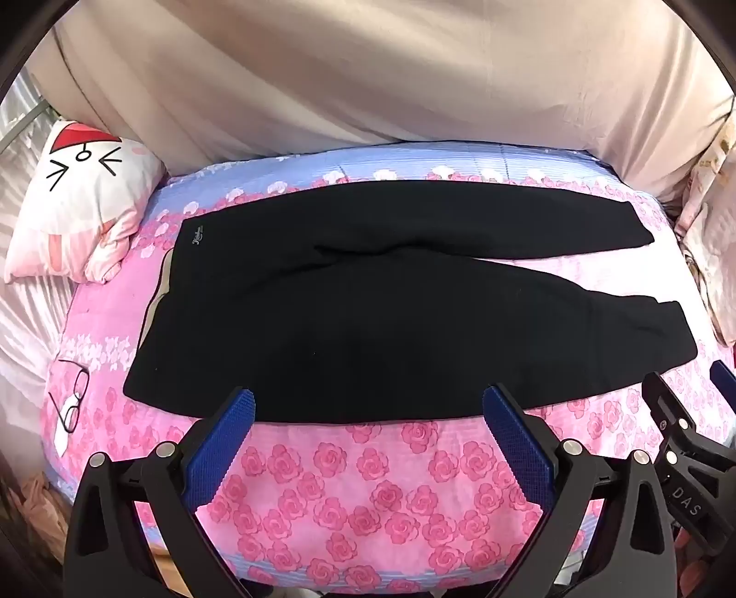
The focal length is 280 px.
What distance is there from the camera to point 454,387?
0.901 ft

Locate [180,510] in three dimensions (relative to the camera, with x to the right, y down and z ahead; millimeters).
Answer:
(-43, 46, 41)

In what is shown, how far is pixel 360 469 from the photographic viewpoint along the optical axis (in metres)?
0.24

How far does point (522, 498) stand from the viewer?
8.41 inches

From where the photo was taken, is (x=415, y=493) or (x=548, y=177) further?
(x=548, y=177)

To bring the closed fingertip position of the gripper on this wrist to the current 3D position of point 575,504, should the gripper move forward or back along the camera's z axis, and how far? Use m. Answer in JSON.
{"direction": "back", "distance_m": 0.089}

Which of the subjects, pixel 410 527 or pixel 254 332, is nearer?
pixel 410 527

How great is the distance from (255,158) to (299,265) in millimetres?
343

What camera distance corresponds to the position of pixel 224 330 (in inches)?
12.23

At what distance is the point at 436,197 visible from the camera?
0.40 metres

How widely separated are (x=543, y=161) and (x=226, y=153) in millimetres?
665

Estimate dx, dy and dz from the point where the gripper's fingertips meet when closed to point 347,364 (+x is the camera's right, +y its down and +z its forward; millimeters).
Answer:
(-24, 22, 160)

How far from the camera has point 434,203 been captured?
1.279 ft

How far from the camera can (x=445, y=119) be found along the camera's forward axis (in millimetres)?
392

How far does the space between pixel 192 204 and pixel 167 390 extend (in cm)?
37.3

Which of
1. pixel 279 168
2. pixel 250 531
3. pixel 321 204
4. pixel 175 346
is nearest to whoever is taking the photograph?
pixel 250 531

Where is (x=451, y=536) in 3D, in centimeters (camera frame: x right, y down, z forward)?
(7.7, 21.7, 20.0)

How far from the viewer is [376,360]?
29.2cm

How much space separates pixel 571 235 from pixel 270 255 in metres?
0.46

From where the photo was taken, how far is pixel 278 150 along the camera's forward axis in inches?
19.00

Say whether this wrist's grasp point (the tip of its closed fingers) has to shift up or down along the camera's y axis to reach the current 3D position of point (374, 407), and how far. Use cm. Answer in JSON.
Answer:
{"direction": "down", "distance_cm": 6.1}

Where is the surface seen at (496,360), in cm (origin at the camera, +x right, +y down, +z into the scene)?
(13.6, 5.5, 28.6)

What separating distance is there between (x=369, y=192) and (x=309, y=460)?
36.3cm

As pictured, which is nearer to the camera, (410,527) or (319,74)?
(410,527)

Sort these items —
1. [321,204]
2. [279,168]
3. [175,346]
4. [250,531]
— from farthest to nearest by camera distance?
[279,168] > [321,204] > [175,346] > [250,531]

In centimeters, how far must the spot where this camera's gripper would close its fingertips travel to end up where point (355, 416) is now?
15.2

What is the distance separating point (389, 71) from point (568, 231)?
36.7 cm
